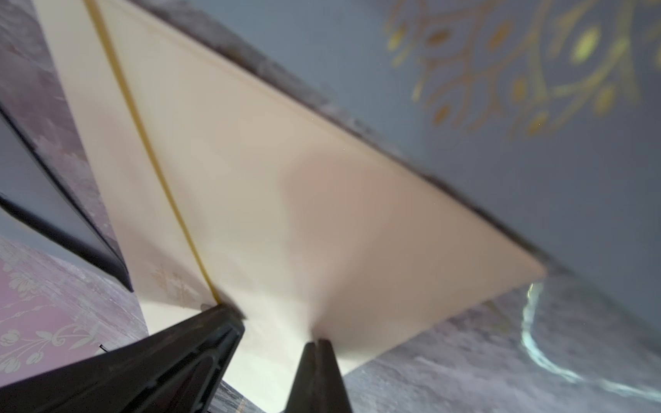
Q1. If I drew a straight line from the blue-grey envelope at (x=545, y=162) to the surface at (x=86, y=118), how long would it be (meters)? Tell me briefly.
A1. My estimate is 0.109 meters.

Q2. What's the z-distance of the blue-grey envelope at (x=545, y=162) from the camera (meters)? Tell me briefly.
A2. It's 0.038 meters away.

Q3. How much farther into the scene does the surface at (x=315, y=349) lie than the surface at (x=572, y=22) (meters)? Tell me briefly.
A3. 0.059 meters.

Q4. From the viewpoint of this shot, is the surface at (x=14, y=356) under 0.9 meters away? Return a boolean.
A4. True

